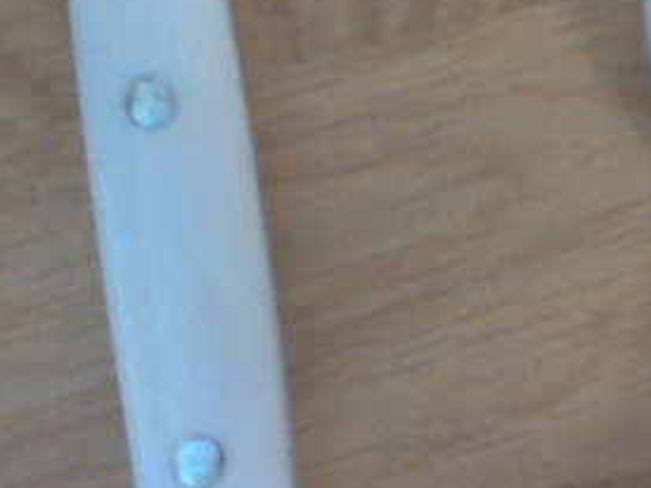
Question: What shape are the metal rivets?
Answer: The rivets are round.

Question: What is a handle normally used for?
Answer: A handle is normally used for gripping and holding a tool or utensil.

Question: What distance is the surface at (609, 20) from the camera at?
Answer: 15.0 centimeters

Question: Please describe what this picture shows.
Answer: A blurry close-up shows part of a white handle-like piece with two shiny metal rivets, lying on a brown wood-grain surface.

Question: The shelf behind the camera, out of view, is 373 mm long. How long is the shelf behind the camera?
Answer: The shelf is 373 mm long.

